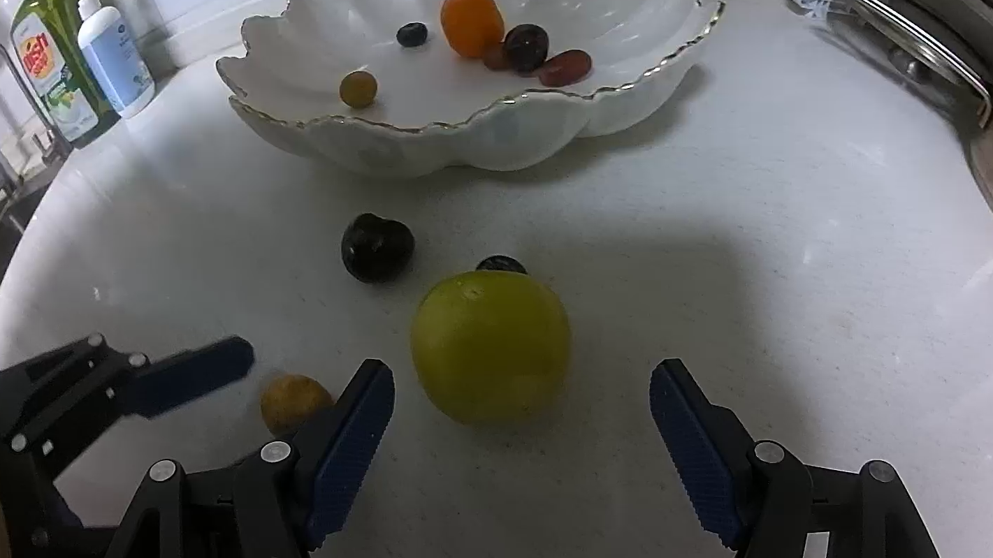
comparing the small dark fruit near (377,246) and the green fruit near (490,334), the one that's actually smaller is the small dark fruit.
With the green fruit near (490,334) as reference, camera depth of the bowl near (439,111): farther.
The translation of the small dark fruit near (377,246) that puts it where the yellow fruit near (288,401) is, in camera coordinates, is 22 mm to the left, 51 mm down and 37 mm back.
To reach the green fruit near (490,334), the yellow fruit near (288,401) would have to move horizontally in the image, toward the right.
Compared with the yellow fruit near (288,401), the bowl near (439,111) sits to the right in the photo.
